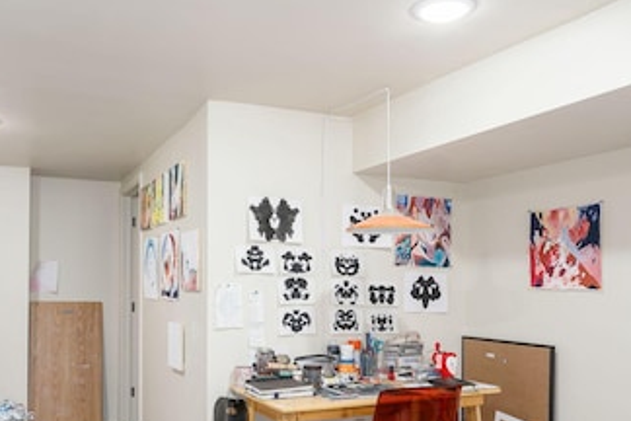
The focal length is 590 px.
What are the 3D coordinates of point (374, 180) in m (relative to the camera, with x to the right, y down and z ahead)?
(0.35, -0.17, 3.71)

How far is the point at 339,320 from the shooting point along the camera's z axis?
11.4 feet

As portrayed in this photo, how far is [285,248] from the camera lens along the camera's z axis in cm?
336

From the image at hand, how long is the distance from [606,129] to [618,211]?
571 millimetres

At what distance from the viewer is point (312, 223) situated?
347cm

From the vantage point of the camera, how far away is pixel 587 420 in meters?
3.16

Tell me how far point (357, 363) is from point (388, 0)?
6.39 feet

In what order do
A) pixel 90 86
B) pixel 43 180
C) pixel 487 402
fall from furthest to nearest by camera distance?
pixel 43 180 > pixel 487 402 > pixel 90 86

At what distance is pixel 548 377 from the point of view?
3.34 meters

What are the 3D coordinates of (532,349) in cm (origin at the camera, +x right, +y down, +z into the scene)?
(123, 81, 345)

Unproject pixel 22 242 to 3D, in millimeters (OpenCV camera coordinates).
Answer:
(-2452, 269, 4731)

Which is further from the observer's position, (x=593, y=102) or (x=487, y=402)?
(x=487, y=402)

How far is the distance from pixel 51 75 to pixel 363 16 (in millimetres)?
1511

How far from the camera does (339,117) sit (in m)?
3.64

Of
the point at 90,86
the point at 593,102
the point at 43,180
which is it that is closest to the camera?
the point at 593,102

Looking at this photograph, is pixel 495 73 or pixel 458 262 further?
pixel 458 262

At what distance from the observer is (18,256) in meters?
4.71

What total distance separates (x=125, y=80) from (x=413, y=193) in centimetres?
189

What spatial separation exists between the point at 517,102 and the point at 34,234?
14.1 ft

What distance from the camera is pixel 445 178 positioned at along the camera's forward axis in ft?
12.8

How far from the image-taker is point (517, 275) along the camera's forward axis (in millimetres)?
3660

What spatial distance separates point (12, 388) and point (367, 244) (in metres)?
3.22

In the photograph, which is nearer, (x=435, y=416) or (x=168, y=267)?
(x=435, y=416)
